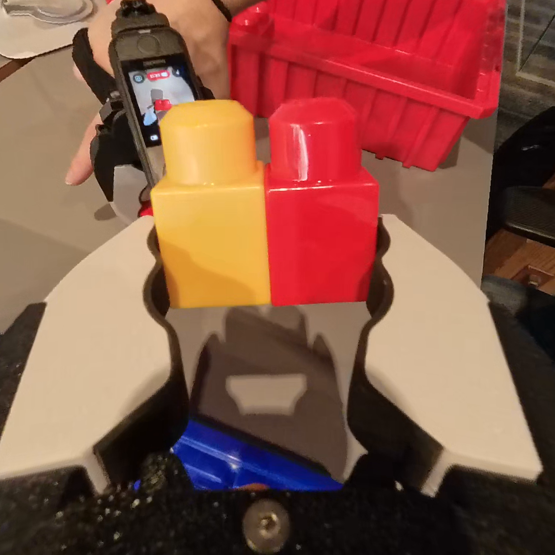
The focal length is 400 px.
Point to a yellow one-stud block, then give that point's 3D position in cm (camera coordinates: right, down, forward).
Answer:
(209, 234), at (-1.9, -1.3, 11.3)

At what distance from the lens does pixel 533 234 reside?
466mm

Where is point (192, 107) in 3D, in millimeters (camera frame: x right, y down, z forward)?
(-24, -48, 107)

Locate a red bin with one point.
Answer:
[364,58]

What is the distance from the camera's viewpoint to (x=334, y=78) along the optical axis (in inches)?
15.48

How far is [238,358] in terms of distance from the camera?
325 millimetres

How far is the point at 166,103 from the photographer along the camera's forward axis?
0.723 ft

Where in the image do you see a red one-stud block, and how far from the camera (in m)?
(321, 234), 0.113 m

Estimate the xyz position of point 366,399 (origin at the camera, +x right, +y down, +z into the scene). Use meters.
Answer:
(0.016, 0.021, 0.073)

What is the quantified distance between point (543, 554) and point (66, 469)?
0.065 metres

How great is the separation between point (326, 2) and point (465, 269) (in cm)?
44.2

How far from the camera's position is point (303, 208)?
109mm

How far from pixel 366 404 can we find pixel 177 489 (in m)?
0.034

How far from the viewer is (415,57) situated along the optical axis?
57.4 cm

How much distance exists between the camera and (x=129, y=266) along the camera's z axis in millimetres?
99

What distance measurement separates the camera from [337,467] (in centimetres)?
29.4
